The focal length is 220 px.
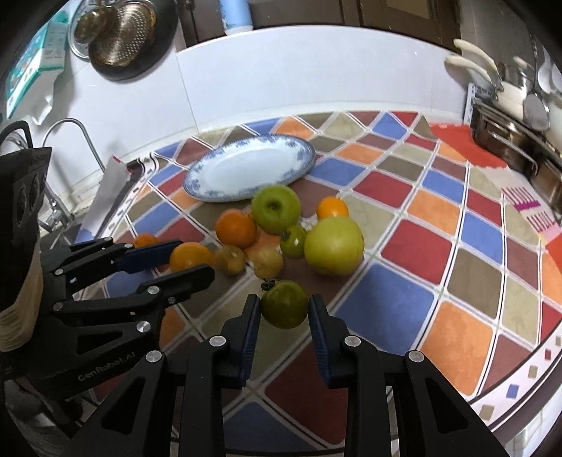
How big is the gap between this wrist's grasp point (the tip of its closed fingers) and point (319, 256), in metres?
0.050

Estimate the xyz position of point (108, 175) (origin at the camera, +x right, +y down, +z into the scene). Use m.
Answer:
(-0.392, -0.147, 0.349)

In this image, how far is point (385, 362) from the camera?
64 millimetres

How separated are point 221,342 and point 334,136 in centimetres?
43.0

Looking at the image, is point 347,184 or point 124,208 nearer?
point 347,184

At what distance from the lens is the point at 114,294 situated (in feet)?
0.655

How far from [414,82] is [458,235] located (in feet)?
1.396

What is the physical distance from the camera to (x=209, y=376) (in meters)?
0.055

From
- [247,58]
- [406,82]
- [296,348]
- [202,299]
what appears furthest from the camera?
[406,82]

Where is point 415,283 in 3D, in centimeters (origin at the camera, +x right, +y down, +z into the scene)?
(11.7, 3.8, 16.6)

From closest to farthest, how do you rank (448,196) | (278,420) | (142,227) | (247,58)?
1. (278,420)
2. (448,196)
3. (142,227)
4. (247,58)

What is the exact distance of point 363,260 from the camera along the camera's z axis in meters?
0.192

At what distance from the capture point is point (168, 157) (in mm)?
420

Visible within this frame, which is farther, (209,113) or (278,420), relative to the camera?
(209,113)

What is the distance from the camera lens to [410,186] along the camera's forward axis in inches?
10.26

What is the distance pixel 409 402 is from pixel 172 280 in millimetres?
132

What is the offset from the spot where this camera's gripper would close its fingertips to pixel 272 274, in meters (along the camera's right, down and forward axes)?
(-0.011, -0.009, 0.051)

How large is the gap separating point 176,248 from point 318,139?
1.145ft

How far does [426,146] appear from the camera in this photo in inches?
13.63

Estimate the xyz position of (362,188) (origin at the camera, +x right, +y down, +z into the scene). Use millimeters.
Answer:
(103, -70, 266)

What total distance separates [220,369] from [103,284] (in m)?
0.265

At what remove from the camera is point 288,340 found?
15.2 cm

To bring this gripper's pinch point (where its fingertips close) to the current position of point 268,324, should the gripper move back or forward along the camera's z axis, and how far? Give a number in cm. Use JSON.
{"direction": "forward", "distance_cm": 3.4}

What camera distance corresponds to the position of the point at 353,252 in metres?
0.157

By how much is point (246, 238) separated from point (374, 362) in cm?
16.3

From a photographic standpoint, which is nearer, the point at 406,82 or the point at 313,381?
the point at 313,381

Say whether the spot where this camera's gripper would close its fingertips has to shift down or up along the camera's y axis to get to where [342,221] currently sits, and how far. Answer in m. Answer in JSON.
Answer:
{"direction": "up", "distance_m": 0.052}
